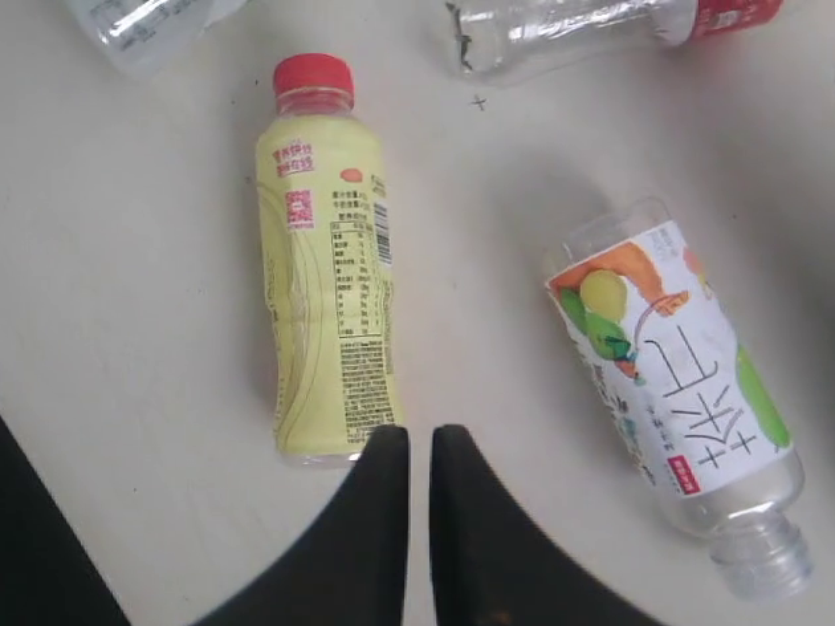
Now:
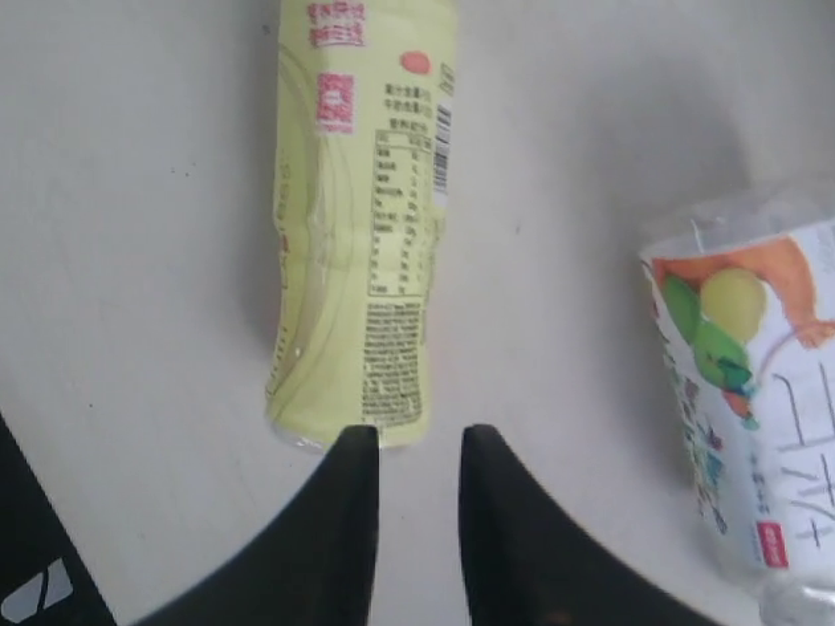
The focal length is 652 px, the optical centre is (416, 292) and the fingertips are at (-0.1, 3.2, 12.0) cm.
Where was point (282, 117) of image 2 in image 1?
[265, 229]
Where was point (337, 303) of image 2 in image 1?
[317, 347]
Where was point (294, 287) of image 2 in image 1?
[285, 345]
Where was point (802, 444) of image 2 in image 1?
[681, 389]
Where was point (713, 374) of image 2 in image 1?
[605, 351]
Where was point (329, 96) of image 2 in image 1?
[294, 205]
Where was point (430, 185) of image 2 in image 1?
[376, 255]
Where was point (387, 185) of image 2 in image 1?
[343, 258]
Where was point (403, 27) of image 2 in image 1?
[340, 154]
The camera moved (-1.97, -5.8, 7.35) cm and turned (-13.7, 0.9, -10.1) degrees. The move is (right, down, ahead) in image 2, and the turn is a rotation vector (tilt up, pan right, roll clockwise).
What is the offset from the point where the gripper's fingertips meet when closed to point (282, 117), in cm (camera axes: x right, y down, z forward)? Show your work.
In image 1: (265, 229)
Lens distortion: small
Corrected for the turn = (265, 229) rotated by (13.7, -0.9, 10.1) degrees = (273, 36)
Parallax in y = 36 - 117 = -81 px
Pixels from centre = 36 - 292 = -256 px
Depth = (focal length * move down - pixels from centre * move ahead) / parallax = (652 * (-5.8) - (-256) * 7.35) / (-81) = (-3781.6 - (-1881.6)) / (-81) = -1900 / (-81) = 23.5 cm
Right of the camera = (x - centre x) * depth / focal length = (282 - 416) * 23.5 / 652 = -4.8 cm
Down from the camera = (y - centre y) * depth / focal length = (117 - 292) * 23.5 / 652 = -6.3 cm
Offset = (right, down, depth) - fingertips = (-4.8, -6.3, 23.5) - (-0.1, 3.2, 12.0) = (-4.7, -9.5, 11.5) cm
Is that point where the fingertips would close? no
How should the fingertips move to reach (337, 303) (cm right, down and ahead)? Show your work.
In image 1: (317, 347)
Lens distortion: small
Corrected for the turn = (317, 347) rotated by (13.7, -0.9, 10.1) degrees = (311, 171)
Parallax in y = 171 - 303 = -132 px
Pixels from centre = 171 - 292 = -121 px
Depth = (focal length * move down - pixels from centre * move ahead) / parallax = (652 * (-5.8) - (-121) * 7.35) / (-132) = (-3781.6 - (-889.35)) / (-132) = -2892.25 / (-132) = 21.9 cm
Right of the camera = (x - centre x) * depth / focal length = (337 - 416) * 21.9 / 652 = -2.7 cm
Down from the camera = (y - centre y) * depth / focal length = (303 - 292) * 21.9 / 652 = 0.4 cm
Offset = (right, down, depth) - fingertips = (-2.7, 0.4, 21.9) - (-0.1, 3.2, 12.0) = (-2.6, -2.8, 9.9) cm
Is that point where the fingertips would close? no
